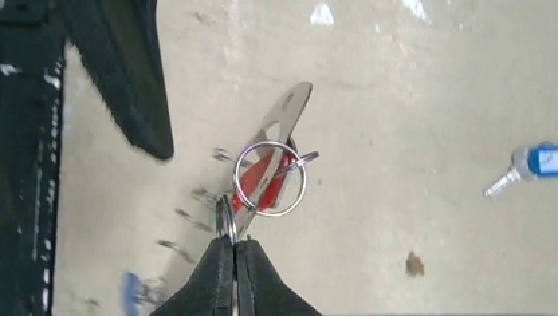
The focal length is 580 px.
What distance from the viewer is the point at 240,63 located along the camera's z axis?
0.41m

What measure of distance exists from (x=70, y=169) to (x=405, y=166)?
9.24 inches

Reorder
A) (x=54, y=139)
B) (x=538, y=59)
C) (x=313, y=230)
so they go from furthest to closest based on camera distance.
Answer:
(x=538, y=59), (x=313, y=230), (x=54, y=139)

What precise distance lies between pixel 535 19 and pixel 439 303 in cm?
22.5

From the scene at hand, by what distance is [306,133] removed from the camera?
0.41 m

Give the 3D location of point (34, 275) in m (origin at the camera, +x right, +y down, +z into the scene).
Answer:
(-0.162, 0.077, 0.379)

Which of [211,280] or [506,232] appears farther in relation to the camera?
[506,232]

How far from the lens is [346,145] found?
0.42 metres

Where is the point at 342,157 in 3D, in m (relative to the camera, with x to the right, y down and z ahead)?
(0.044, -0.001, 0.418)

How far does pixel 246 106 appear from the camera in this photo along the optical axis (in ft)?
1.34

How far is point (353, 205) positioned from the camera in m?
0.42

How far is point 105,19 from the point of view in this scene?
0.08 meters

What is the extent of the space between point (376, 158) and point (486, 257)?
107mm

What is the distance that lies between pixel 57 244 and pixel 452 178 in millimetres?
280

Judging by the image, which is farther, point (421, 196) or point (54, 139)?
point (421, 196)

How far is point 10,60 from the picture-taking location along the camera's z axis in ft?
1.25

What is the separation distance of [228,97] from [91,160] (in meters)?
0.10

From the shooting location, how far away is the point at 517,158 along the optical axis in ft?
1.44

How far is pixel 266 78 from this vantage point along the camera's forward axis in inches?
16.24

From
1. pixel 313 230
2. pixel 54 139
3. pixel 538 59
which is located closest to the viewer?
pixel 54 139

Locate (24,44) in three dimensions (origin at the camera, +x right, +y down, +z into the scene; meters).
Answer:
(-0.174, -0.077, 0.384)

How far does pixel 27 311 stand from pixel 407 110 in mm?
295
